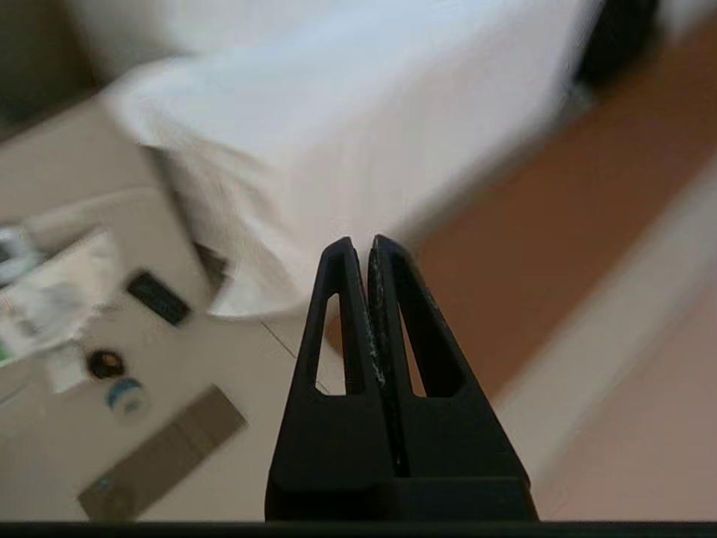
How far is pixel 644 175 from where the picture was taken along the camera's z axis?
1.103 m

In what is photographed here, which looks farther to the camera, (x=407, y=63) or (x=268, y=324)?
(x=268, y=324)

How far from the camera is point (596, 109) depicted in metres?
1.233

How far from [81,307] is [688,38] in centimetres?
166.3

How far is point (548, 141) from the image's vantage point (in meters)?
1.170

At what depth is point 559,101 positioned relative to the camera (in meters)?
1.188

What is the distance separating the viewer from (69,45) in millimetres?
930

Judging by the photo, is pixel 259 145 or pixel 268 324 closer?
pixel 259 145

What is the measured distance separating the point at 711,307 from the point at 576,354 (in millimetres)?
354

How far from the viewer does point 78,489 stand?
749 millimetres

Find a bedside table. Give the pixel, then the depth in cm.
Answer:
(76, 194), 57.5 cm

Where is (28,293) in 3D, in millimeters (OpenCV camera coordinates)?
(-417, 30, 581)

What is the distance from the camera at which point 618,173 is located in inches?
43.64

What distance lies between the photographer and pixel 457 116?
818 millimetres

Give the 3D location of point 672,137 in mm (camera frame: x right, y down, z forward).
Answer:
(741, -310, 1174)

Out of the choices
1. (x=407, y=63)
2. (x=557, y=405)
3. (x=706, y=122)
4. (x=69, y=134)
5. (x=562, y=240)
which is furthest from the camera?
(x=706, y=122)

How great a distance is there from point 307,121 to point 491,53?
0.366m

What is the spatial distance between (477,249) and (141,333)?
2.170 feet
